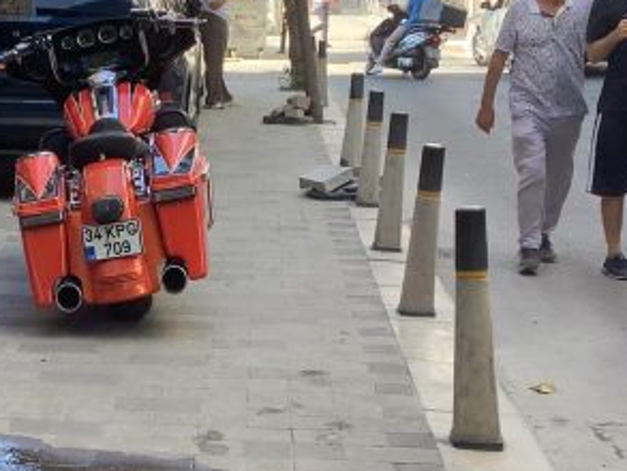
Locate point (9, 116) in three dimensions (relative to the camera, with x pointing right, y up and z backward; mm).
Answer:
(-2236, 878, -10908)

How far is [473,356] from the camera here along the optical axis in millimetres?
5538

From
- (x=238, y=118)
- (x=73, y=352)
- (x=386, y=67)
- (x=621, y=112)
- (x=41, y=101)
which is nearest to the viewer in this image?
(x=73, y=352)

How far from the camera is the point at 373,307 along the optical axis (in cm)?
794

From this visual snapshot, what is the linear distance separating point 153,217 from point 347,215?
14.0ft

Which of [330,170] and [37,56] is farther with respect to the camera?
[330,170]

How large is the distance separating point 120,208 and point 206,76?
1297 cm

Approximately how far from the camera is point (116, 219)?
266 inches

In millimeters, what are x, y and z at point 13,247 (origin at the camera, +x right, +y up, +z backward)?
(-1909, -75, -9446)

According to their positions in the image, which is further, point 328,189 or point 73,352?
point 328,189

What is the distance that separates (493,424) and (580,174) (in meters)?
8.54

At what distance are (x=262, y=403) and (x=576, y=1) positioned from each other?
13.0ft

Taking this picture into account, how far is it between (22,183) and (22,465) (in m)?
2.10

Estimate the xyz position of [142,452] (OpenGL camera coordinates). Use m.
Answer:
(-0.61, -0.78, -5.31)

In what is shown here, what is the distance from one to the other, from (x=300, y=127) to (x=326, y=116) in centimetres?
192

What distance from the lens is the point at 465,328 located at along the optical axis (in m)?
5.54

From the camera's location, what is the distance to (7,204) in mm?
11134

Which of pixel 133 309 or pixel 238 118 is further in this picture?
pixel 238 118

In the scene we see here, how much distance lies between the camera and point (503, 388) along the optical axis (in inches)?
265

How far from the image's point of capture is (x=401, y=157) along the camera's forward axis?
954cm

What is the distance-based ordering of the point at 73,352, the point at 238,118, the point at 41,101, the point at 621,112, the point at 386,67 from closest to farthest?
the point at 73,352
the point at 621,112
the point at 41,101
the point at 238,118
the point at 386,67

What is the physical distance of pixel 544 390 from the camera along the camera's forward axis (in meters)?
6.71

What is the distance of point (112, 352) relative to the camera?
6787 millimetres
